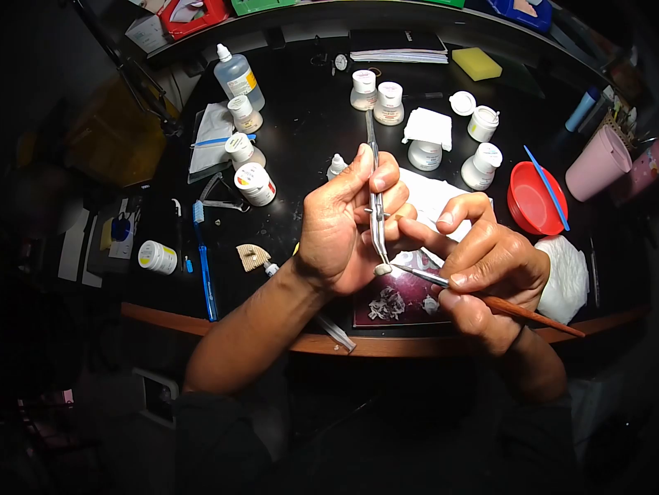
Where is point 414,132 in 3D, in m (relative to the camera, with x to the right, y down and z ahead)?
(0.107, -0.145, 0.283)

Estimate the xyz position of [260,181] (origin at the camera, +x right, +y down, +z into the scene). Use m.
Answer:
(-0.089, -0.085, 0.311)

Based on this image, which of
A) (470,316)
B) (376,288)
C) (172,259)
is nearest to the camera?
(470,316)

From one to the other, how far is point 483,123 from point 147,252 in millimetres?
544

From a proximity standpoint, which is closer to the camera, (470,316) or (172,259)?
(470,316)

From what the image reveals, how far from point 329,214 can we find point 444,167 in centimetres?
25.4

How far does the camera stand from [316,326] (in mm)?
291

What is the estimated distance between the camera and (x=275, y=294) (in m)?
0.217

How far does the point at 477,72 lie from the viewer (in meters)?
0.362

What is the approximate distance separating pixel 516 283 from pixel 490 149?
22.4 cm

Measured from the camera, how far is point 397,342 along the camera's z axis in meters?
0.274

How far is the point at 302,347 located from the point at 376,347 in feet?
0.291

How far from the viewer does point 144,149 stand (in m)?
0.523

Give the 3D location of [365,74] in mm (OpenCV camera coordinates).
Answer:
(60, -278, 333)

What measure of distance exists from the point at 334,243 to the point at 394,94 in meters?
0.282

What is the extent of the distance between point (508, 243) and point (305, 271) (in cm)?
14.5

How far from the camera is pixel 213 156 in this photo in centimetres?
38.3

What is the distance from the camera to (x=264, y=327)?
0.734ft

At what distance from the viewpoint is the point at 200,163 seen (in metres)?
0.385

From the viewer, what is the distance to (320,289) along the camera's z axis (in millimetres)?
207

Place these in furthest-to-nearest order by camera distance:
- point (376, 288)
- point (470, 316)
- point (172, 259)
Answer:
point (172, 259) > point (376, 288) > point (470, 316)

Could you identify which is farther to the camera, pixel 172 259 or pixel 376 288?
pixel 172 259
